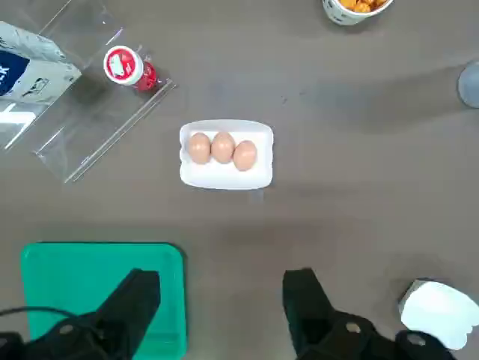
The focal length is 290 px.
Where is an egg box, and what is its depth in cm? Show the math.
Location: (212, 175)
Endpoints: (179, 154), (272, 154)
Apparent size = 272 - 179 = 93 px
True size ≈ 17.3 cm
Distance from the camera = focal length × true size / apparent size = 290 × 17.3 / 93 = 53.9 cm
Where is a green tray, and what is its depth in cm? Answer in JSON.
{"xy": [70, 277], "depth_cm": 60.9}
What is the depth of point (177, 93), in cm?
54.4
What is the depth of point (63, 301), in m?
0.620
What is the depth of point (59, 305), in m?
0.622
